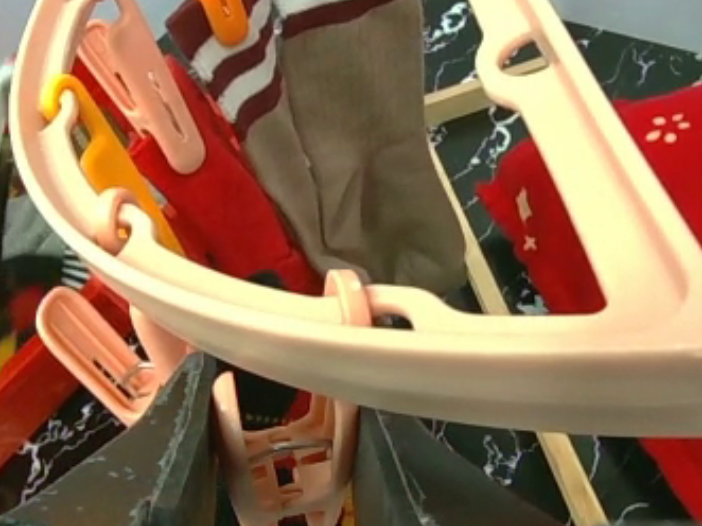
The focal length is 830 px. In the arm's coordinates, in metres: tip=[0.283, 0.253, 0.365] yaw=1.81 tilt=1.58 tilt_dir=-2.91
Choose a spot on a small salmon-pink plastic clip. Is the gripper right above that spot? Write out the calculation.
Small salmon-pink plastic clip: pixel (312, 448)
Going straight down, the gripper lands at: (289, 386)
Offset right in the picture: about 0.005 m
Offset up in the picture: about -0.016 m
Picture right, in the arm's axes = (cos(yaw), sin(yaw)) = (cos(1.81), sin(1.81)) = (-0.237, 0.972)
Picture up, in the arm's axes = (-sin(yaw), cos(yaw)) = (-0.972, -0.237)
Move = offset right * picture right + offset up * picture up = 0.005 * (-0.237, 0.972) + (-0.016) * (-0.972, -0.237) = (0.014, 0.009) m
Goal = tip + move = (0.283, 0.253) + (0.014, 0.009) = (0.297, 0.262) m
Length of the move = sqrt(0.014^2 + 0.009^2) = 0.017 m
Lined up (within 0.02 m)? 0.017 < 0.02, so yes
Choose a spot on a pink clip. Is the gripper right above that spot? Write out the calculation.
Pink clip: pixel (117, 47)
Going straight down, the gripper lands at: (289, 386)
Offset right in the picture: about -0.047 m
Offset up in the picture: about 0.114 m
Picture right, in the arm's axes = (cos(yaw), sin(yaw)) = (cos(1.81), sin(1.81)) = (-0.237, 0.972)
Picture up, in the arm's axes = (-sin(yaw), cos(yaw)) = (-0.972, -0.237)
Move = offset right * picture right + offset up * picture up = -0.047 * (-0.237, 0.972) + 0.114 * (-0.972, -0.237) = (-0.100, -0.073) m
Goal = tip + move = (0.283, 0.253) + (-0.100, -0.073) = (0.183, 0.180) m
Length of the move = sqrt((-0.100)^2 + (-0.073)^2) = 0.124 m
Lined up (within 0.02 m)? 0.124 >= 0.02, so no
